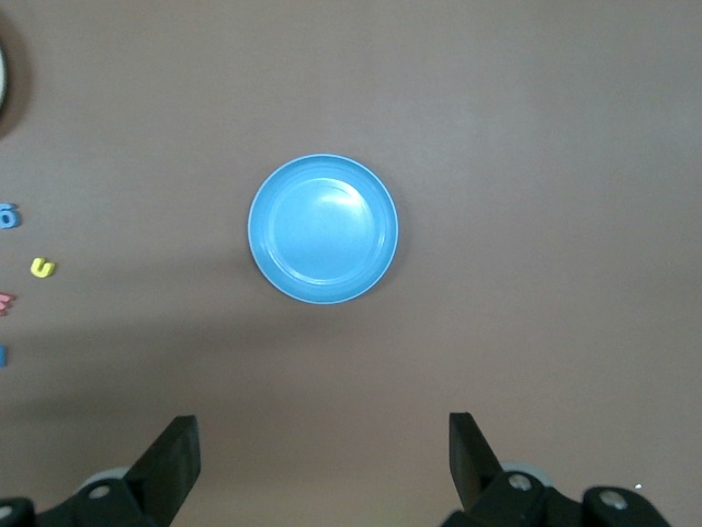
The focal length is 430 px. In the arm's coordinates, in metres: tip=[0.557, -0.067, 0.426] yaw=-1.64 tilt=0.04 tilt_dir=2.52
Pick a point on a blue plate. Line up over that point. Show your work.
Blue plate: at (324, 230)
Where the gripper would land: (348, 263)
Error right in the picture: about -0.032 m
Error up in the picture: about 0.047 m
Picture right, in the arm's axes = (cos(yaw), sin(yaw)) = (cos(-1.64), sin(-1.64)) = (-0.069, -0.998)
Picture up, in the arm's axes = (-sin(yaw), cos(yaw)) = (0.998, -0.069)
Move = error right * picture right + error up * picture up = -0.032 * (-0.069, -0.998) + 0.047 * (0.998, -0.069) = (0.049, 0.029) m
New position = tip + move = (0.557, -0.067) + (0.049, 0.029) = (0.606, -0.038) m
Distance to move = sqrt(0.049^2 + 0.029^2) = 0.057 m
Lined up before moving (within 0.02 m)? 0.057 >= 0.02, so no
